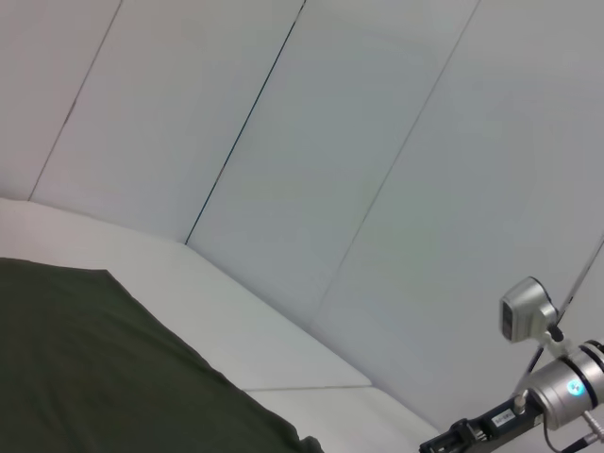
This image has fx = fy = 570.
Query: How much farther away does the point at (190, 170) sit than the point at (381, 242)? Give it in metres.
Result: 0.173 metres.
Query: Of the point at (492, 438) and the point at (374, 147), which lies nearer to the camera?
Result: The point at (492, 438).
Query: Check if the point at (177, 170) is closer to camera than the point at (359, 426). Reply YES or NO.
Result: NO.
Query: What is the distance between the point at (374, 147) and the point at (177, 170), measured point to point? Give it in metres.
Result: 0.412 metres.
Query: how far away is the point at (294, 224) from the camera in this shot
Give it in metres.
Result: 1.172 metres.
